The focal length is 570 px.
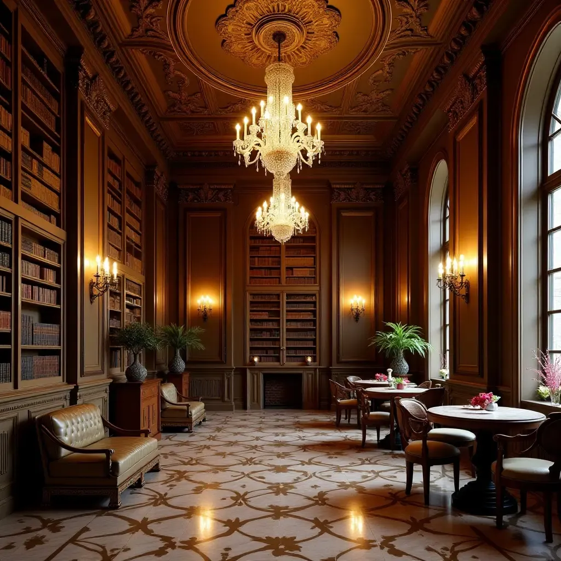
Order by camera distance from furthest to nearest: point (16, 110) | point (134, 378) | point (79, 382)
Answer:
point (134, 378) → point (79, 382) → point (16, 110)

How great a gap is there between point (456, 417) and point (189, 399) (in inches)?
267

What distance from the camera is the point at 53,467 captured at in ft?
17.5

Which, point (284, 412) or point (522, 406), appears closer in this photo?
point (522, 406)

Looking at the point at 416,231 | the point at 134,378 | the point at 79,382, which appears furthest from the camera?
the point at 416,231

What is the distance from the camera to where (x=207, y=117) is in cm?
1106

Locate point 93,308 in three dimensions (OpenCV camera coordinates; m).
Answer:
(-2.47, 0.37, 7.50)

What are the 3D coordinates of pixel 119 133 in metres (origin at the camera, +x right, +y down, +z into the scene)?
(-2.71, -2.46, 9.54)

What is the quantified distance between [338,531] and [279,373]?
8.39 m

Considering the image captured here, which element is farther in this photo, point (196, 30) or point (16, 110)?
point (196, 30)

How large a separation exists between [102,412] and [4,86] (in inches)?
169

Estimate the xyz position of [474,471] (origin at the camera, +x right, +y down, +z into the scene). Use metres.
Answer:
(2.17, 2.14, 6.37)

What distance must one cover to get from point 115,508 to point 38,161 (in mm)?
3733

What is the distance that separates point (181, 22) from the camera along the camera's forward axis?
24.3 ft

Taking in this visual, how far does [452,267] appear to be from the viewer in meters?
8.18

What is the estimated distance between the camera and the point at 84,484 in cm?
532

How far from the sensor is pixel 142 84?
9156mm

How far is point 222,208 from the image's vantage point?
13.1 m

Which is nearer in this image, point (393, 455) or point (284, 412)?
point (393, 455)

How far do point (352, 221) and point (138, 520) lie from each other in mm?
9357

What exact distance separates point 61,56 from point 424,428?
19.5 feet

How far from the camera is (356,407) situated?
9.86 meters

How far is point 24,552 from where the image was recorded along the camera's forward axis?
13.8 ft
